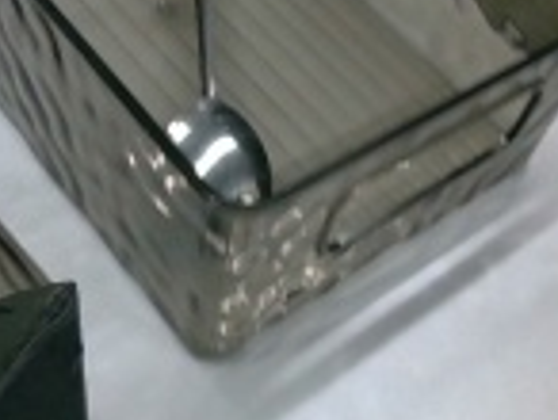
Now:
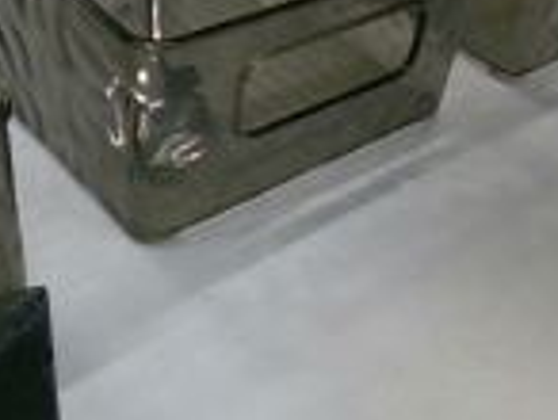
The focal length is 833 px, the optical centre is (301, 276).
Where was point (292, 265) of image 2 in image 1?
[368, 387]
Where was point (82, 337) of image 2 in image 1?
out of view
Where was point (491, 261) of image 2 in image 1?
out of view
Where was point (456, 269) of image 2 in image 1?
[547, 389]
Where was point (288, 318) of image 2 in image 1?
out of view
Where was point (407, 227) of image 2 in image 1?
[493, 330]
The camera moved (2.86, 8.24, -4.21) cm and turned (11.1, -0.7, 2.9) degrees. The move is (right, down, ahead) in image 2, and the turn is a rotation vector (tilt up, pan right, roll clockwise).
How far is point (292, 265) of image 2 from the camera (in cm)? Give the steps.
Same point in image 1: (368, 387)
Lens distortion: small
Without the rotation = (368, 387) rotated by (-11.1, 0.7, -2.9) degrees = (392, 554)
Disparity in y = 554 - 265 = 289 px
Pixels from centre = 554 - 276 = 278 px
Depth = (focal length × move down - pixels from centre × move ahead) / disparity = (833 × 8.24 - 278 × (-4.21)) / 289 = (6863.92 - (-1170.38)) / 289 = 8034.3 / 289 = 27.8 cm
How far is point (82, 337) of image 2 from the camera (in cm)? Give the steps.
Same point in image 1: out of view, so can't triangulate
Depth by eye ≈ 24.6 cm
